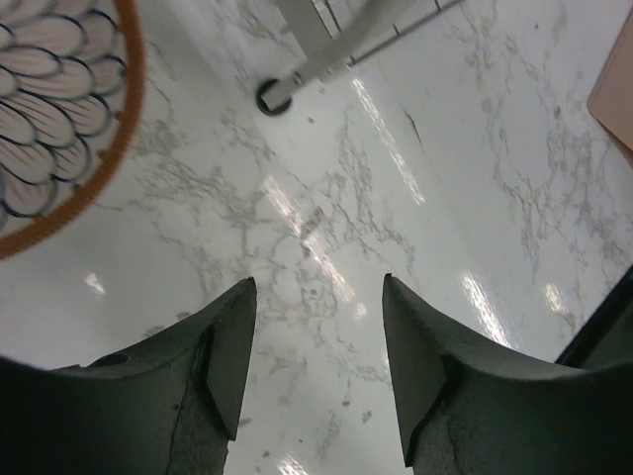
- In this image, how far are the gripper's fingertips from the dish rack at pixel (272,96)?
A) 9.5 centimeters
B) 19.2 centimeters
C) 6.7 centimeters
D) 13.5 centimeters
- D) 13.5 centimeters
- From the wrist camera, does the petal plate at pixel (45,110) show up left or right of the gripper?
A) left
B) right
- A) left
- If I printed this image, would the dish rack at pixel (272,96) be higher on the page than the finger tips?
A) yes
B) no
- A) yes
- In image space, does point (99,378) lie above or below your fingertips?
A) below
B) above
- A) below
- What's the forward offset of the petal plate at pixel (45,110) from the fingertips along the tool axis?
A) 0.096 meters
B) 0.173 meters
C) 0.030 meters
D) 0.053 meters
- A) 0.096 meters
